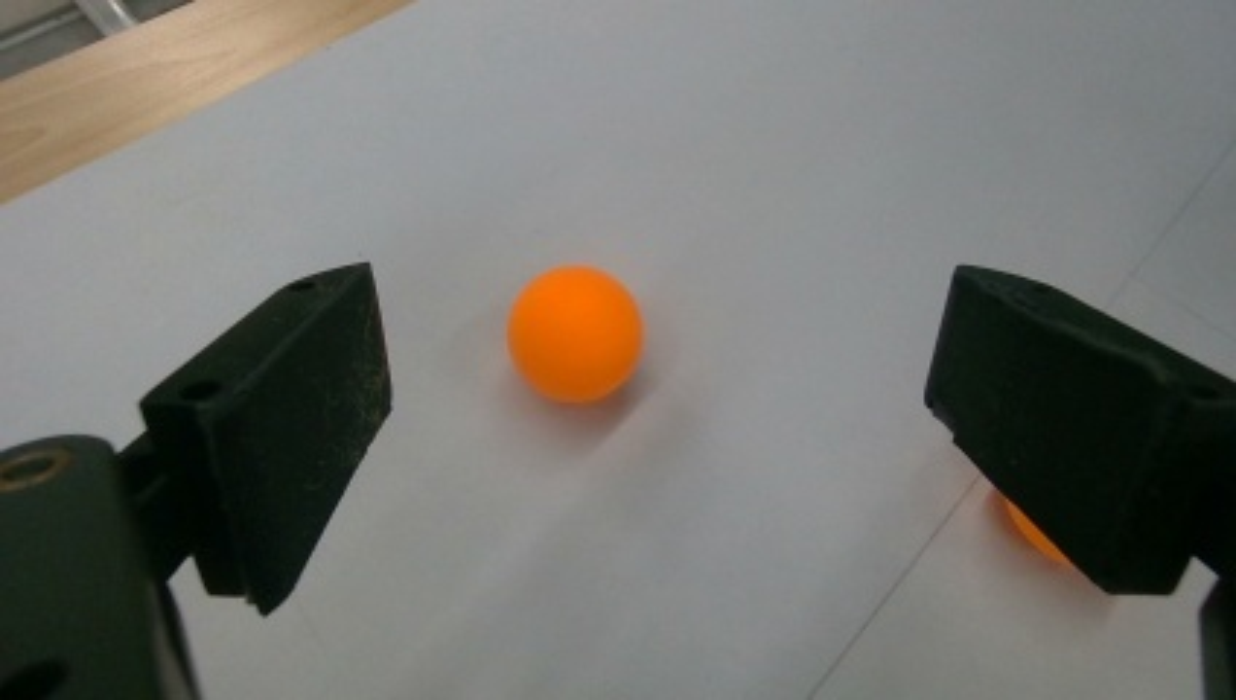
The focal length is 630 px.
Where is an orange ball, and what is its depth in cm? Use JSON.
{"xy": [572, 328], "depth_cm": 17.2}
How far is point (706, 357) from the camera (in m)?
0.208
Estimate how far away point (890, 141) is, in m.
0.260
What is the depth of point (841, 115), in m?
0.266
